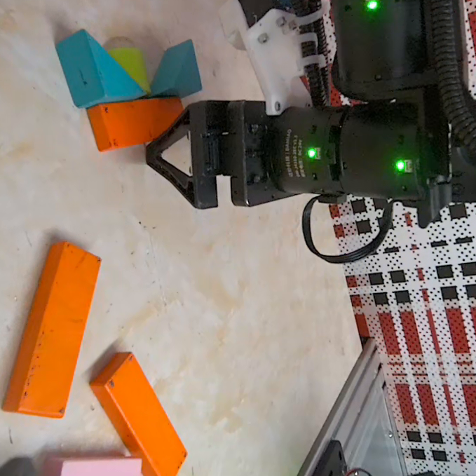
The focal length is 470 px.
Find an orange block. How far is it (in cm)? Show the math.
Location: (56, 326)
Edges: (26, 323), (82, 339)
Size in pixels = sqrt((82 - 26)^2 + (339 - 323)^2) = 58 px
Physical size ≈ 3.0 cm
Depth = focal length * physical size / size in pixels = 470 * 3.0 / 58 = 24.3 cm
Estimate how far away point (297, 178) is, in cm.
31.5
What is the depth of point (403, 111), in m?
0.268
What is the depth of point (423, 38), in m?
0.245
